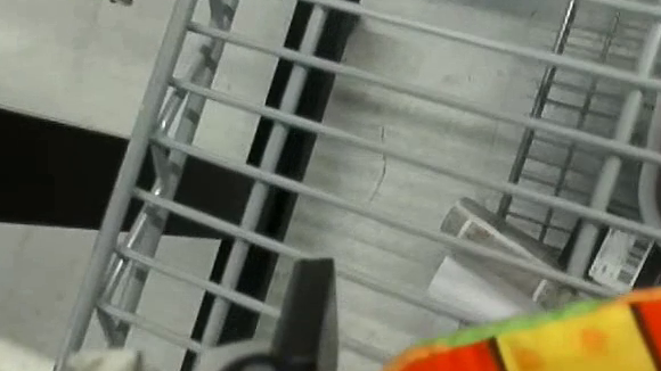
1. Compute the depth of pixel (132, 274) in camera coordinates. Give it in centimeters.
31.2
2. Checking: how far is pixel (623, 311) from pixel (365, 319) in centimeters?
88.4
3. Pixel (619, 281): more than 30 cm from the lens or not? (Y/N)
Y
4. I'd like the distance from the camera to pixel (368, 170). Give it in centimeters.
103.7
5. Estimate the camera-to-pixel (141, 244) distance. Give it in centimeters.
30.9
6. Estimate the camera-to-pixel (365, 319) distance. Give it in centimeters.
101.5
